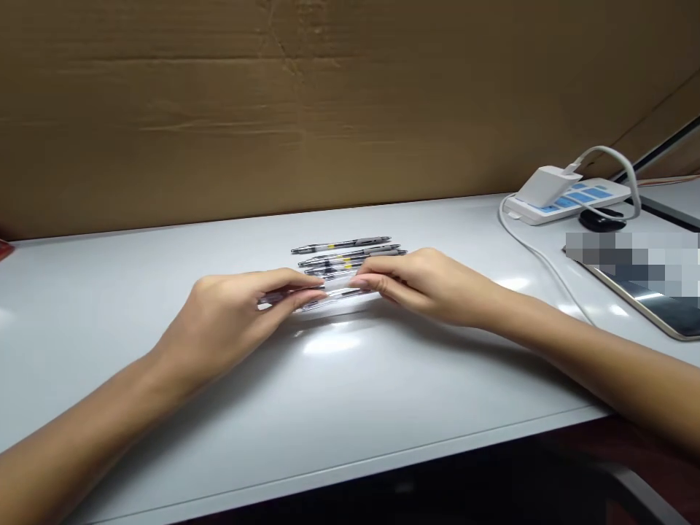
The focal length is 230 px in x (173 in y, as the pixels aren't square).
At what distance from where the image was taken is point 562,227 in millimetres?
380

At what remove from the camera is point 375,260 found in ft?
0.650

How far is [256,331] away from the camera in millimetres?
158

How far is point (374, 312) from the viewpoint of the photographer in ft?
0.815

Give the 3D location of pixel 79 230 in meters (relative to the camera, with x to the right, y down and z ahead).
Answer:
(-0.390, -0.060, 0.308)

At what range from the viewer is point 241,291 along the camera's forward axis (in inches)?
5.56

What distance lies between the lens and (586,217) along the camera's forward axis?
37.8 cm

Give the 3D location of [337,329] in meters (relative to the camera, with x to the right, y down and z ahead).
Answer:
(-0.013, 0.089, 0.229)

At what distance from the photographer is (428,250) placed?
0.636 feet

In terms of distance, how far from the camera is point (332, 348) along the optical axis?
0.218 m

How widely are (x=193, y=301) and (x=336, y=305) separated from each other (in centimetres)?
14.1

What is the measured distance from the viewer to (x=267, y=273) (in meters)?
0.159

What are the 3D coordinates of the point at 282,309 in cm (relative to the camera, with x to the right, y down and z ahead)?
(-5.4, 4.9, 17.7)

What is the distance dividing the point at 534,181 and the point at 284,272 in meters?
0.408
